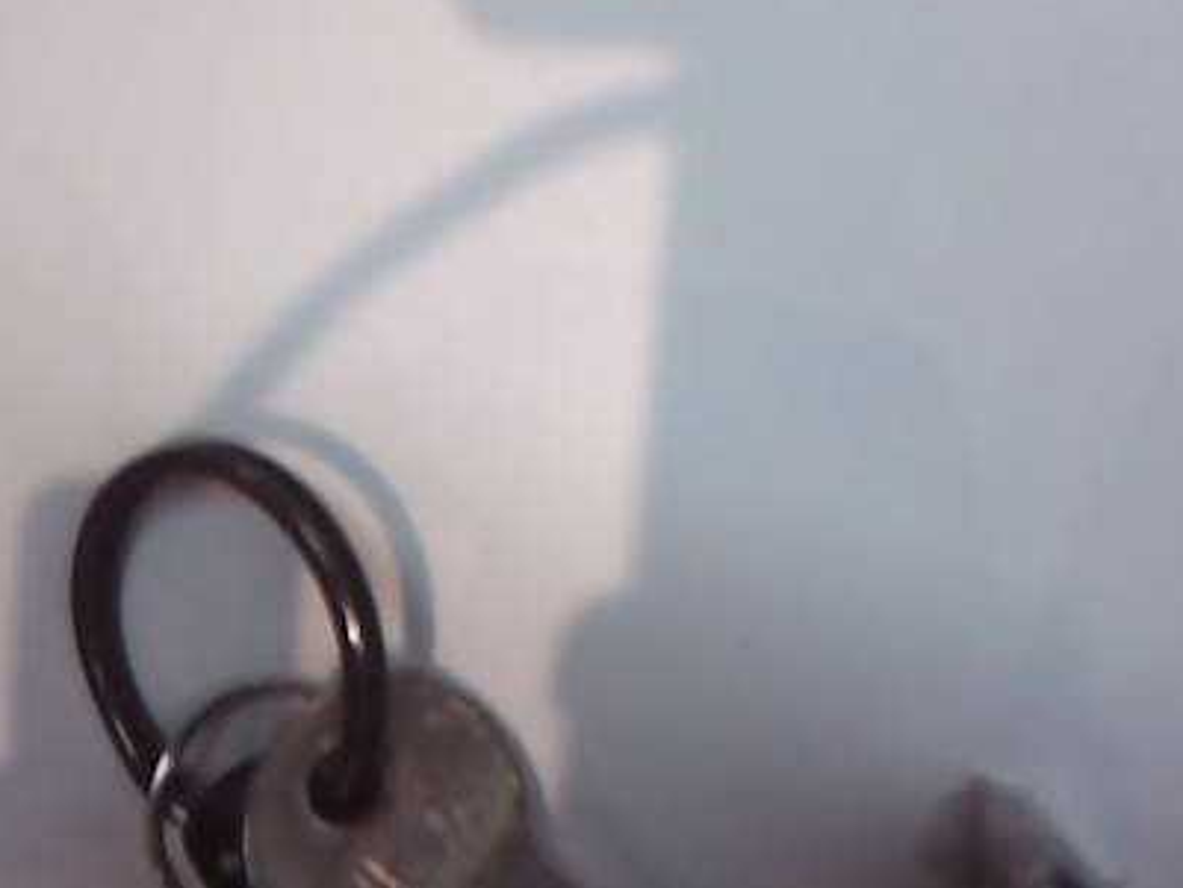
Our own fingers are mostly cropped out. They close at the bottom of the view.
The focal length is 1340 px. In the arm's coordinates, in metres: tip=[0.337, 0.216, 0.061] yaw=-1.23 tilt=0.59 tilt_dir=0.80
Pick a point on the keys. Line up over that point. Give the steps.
Keys: at (334, 800)
Going straight down, the gripper lands at: (552, 781)
Offset right in the picture ≈ -0.015 m
Offset up in the picture ≈ 0.000 m
Picture right, in the arm's axes = (cos(yaw), sin(yaw)) = (cos(-1.23), sin(-1.23)) = (0.334, -0.942)
Picture up, in the arm's axes = (-sin(yaw), cos(yaw)) = (0.942, 0.334)
Move = offset right * picture right + offset up * picture up = -0.015 * (0.334, -0.942) + 0.000 * (0.942, 0.334) = (-0.005, 0.014) m
New position = tip + move = (0.337, 0.216) + (-0.005, 0.014) = (0.332, 0.230) m
Length of the move = sqrt((-0.005)^2 + 0.014^2) = 0.015 m
Lined up before the move (within 0.02 m)? 0.015 < 0.02, so yes
